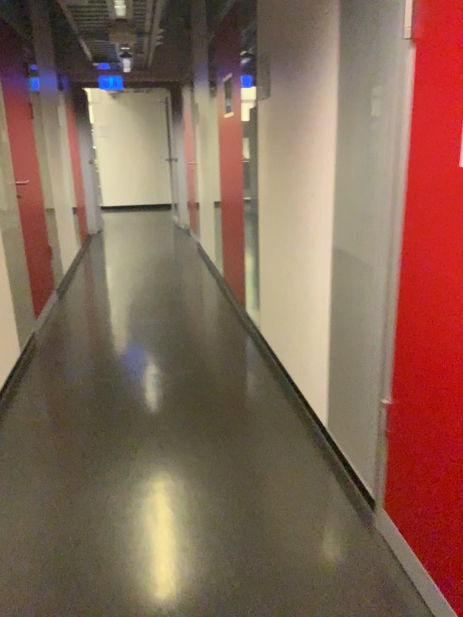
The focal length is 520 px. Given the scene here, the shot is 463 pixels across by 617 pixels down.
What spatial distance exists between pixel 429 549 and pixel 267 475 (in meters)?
0.75

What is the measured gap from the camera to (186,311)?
13.6 feet

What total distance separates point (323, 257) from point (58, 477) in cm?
139

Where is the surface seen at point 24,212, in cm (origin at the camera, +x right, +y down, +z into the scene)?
(-141, -61, 354)

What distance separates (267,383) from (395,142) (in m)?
1.71

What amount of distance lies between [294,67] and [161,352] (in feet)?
6.11

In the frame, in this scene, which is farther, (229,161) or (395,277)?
(229,161)

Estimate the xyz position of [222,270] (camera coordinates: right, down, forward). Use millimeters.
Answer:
(-76, -279, 4535)

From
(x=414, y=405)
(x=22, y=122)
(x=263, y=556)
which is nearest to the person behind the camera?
(x=414, y=405)

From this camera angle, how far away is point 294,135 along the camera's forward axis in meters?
2.34

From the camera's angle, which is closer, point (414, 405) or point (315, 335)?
point (414, 405)

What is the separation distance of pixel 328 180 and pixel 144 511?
55.1 inches

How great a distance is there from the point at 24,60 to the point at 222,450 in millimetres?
3069

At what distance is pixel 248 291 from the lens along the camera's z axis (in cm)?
376

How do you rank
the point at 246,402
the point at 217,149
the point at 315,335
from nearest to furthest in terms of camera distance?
the point at 315,335
the point at 246,402
the point at 217,149

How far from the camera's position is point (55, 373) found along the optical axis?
3039 mm

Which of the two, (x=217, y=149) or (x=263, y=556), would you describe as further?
(x=217, y=149)

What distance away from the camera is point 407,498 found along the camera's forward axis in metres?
1.52

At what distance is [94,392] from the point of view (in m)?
2.78

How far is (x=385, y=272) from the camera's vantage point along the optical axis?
1544 mm

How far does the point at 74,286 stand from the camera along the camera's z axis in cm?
494

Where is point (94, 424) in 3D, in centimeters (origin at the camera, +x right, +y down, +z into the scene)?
(-65, 58, 246)

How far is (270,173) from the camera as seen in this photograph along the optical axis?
9.36ft
